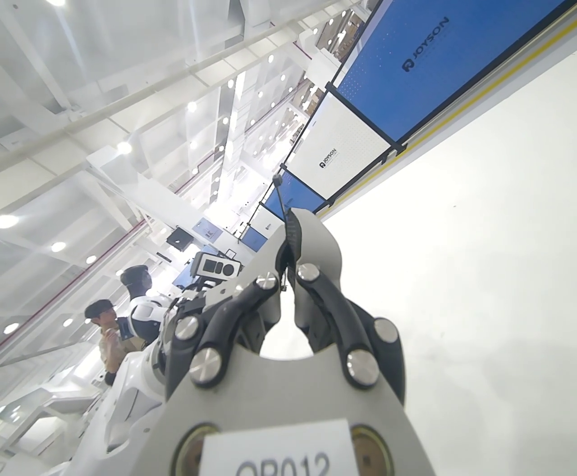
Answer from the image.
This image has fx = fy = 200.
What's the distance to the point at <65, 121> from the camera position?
232.4 centimetres
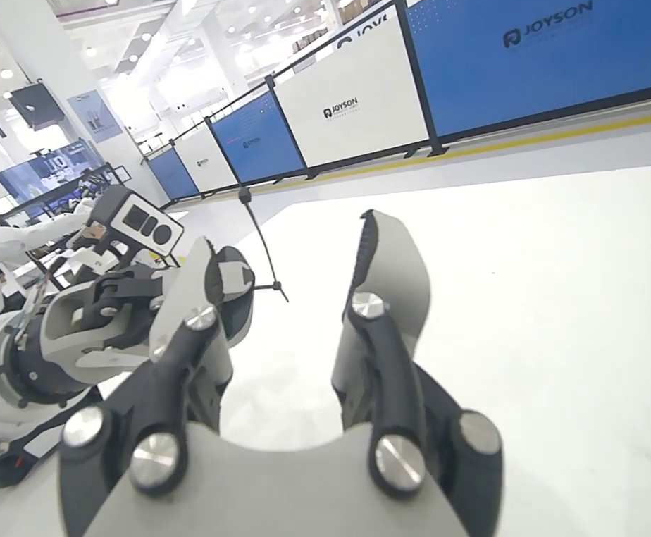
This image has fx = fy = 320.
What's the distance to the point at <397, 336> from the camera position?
8.4 centimetres
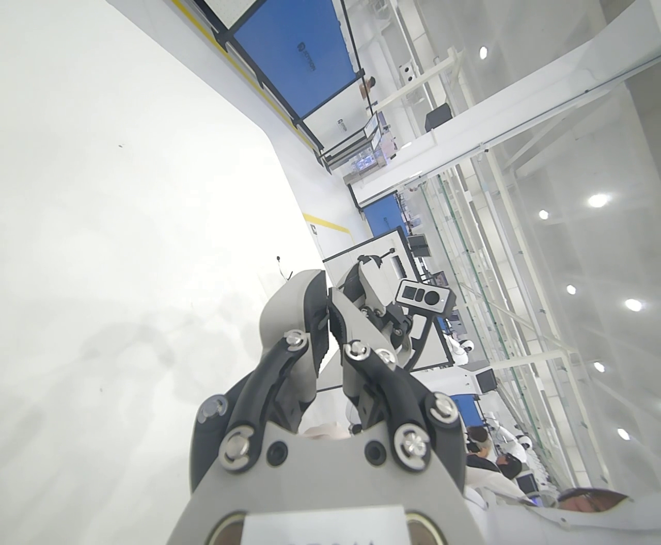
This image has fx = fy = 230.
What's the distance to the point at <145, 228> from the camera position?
22.6 centimetres
